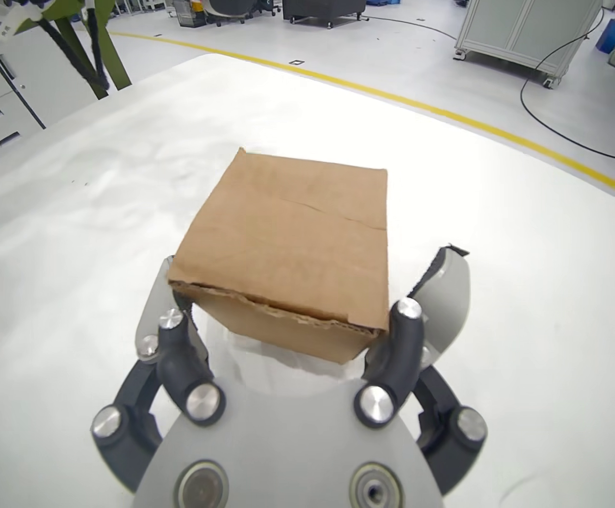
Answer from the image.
What depth would a depth sensor at the camera report for the spot at [64, 477]? (in mm)

118 mm

Out of the spot at [303, 111] and the spot at [458, 414], which is closer in?

the spot at [458, 414]

I'm trying to figure out how much farther back the spot at [521, 180] is than the spot at [418, 255]. Any idea? (in mm)

35 mm

Tell me the depth offset from the spot at [405, 356] to the spot at [134, 59]. (in mm)

2365 mm

Could you work out the distance between the spot at [134, 59] and the spot at [458, 414]? (in mm)

3670 mm

Distance between the spot at [405, 356] and the spot at [64, 477] please
(in mm)

203 mm

